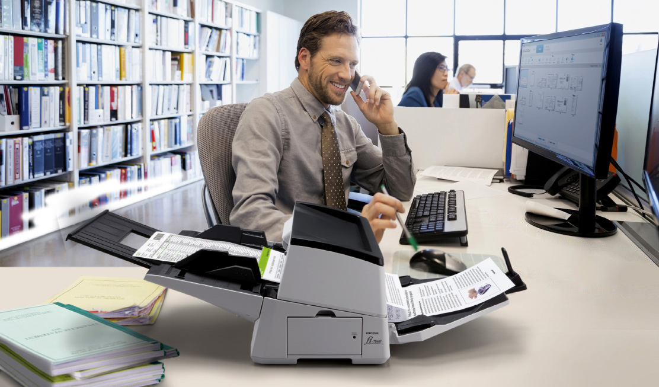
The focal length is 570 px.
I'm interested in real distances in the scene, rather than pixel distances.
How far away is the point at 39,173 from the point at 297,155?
2807 mm

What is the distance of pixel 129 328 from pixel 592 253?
96 cm

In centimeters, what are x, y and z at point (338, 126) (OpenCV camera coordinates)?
(3, -22, 189)

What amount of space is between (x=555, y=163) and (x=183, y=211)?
3.19 meters

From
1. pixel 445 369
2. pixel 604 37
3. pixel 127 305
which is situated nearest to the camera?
pixel 445 369

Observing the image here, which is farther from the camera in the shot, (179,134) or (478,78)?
(478,78)

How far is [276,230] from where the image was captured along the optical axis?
1372 millimetres

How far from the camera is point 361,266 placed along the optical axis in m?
0.69

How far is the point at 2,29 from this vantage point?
11.0 ft

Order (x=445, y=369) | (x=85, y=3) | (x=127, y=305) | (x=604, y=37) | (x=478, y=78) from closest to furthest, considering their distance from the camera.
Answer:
(x=445, y=369), (x=127, y=305), (x=604, y=37), (x=85, y=3), (x=478, y=78)

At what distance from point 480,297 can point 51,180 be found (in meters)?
3.95

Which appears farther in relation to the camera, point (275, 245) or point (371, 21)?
point (371, 21)

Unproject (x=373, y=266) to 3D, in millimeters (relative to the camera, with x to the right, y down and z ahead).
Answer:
(54, 89, 695)

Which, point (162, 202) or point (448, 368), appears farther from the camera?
point (162, 202)

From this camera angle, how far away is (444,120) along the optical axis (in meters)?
2.36

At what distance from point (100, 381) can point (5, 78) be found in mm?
3358

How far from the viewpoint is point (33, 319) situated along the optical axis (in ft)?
2.64

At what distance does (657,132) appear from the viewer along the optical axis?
1.21 metres

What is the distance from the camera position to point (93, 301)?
96 cm

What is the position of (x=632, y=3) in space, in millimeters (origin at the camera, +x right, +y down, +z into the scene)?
(4187, -2633, 7902)

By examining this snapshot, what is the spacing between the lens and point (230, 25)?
6352 millimetres

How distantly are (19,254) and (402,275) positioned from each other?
3024mm

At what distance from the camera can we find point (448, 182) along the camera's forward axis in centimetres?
210
